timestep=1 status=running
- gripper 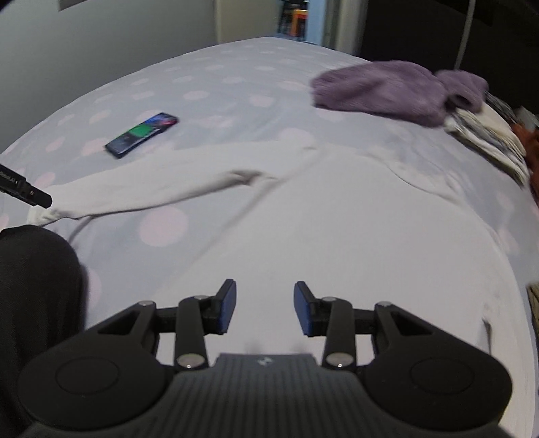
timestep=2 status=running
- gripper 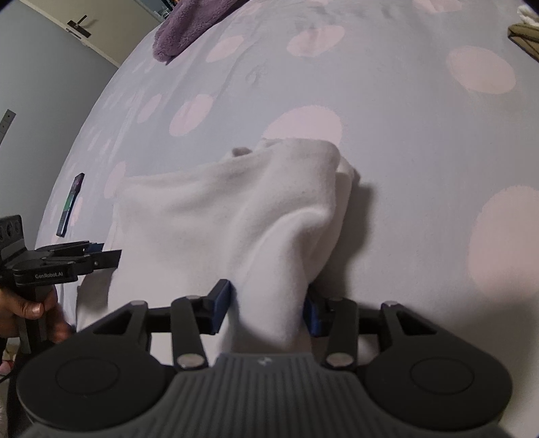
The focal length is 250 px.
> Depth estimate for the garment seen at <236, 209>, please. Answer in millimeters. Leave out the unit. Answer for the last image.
131
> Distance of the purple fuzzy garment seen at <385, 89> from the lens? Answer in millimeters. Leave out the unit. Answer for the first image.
560
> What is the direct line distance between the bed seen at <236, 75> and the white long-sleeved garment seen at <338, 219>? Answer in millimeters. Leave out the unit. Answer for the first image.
619
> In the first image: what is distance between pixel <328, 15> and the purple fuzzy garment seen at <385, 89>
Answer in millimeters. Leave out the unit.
2790
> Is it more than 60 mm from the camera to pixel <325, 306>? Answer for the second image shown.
Yes
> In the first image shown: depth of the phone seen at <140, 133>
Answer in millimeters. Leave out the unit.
462
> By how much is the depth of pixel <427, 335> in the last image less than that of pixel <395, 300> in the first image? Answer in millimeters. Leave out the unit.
201
